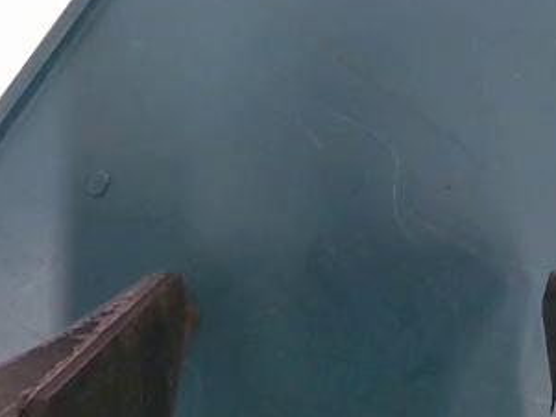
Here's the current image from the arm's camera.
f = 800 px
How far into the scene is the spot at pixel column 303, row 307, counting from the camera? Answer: 177mm
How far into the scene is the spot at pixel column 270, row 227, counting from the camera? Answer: 179mm
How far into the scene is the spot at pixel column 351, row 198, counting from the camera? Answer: 180mm
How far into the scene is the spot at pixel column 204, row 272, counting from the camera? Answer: 178mm
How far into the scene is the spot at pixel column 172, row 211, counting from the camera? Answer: 180mm
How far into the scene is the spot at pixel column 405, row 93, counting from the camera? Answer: 182mm
